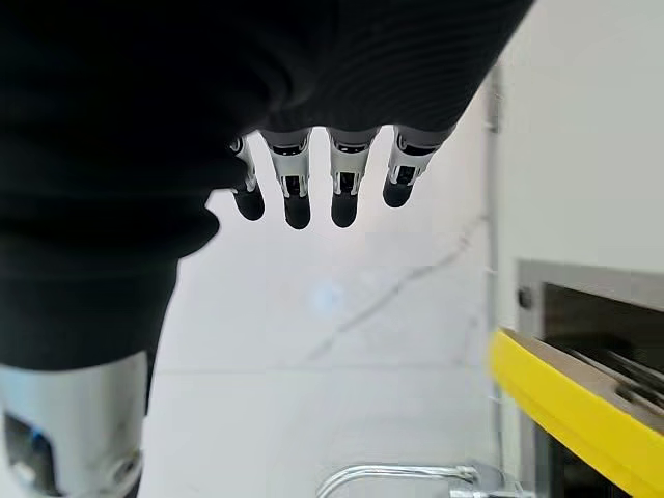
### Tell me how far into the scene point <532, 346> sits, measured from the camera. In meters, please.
The depth is 0.156 meters.

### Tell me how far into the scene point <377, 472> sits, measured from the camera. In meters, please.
The depth is 0.517 meters.

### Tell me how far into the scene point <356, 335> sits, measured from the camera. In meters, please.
The depth is 0.503 meters.

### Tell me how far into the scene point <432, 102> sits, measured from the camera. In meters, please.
The depth is 0.080 meters.

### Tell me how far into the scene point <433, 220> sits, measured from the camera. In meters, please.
The depth is 0.465 meters.

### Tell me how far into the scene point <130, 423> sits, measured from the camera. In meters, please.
The depth is 0.069 meters.

